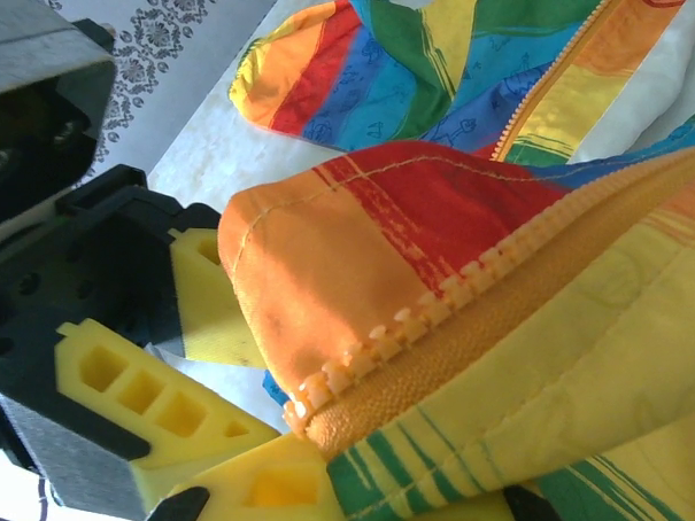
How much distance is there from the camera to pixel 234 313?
0.156m

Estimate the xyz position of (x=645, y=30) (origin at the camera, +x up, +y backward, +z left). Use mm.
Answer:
(125, -246, -162)

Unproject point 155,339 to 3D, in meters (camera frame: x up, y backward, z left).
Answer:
(-0.032, -0.182, 0.078)

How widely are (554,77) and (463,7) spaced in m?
0.132

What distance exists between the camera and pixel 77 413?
0.338 feet

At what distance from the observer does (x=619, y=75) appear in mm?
238

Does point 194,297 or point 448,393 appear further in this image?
point 194,297

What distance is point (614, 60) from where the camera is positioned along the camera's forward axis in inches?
9.62

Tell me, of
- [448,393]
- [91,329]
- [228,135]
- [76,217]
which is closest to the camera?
[448,393]

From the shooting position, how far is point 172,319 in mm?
170

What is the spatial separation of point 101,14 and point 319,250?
65.9 centimetres

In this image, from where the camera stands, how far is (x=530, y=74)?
274 millimetres

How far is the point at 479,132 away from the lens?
29.2 cm

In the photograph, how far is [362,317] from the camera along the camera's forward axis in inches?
2.55

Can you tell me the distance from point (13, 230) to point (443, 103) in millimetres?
283

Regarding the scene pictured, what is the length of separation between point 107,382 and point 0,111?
0.067 meters

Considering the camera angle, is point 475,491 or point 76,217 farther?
point 76,217

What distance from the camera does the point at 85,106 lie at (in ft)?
0.366

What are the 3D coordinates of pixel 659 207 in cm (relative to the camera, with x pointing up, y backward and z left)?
(0.8, -7.0, -4.9)

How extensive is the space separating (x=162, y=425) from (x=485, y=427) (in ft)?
0.283

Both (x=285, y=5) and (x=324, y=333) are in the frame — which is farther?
(x=285, y=5)

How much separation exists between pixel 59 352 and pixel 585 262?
11.8 centimetres

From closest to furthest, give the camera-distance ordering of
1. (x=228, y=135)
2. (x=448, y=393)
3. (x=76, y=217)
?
1. (x=448, y=393)
2. (x=76, y=217)
3. (x=228, y=135)
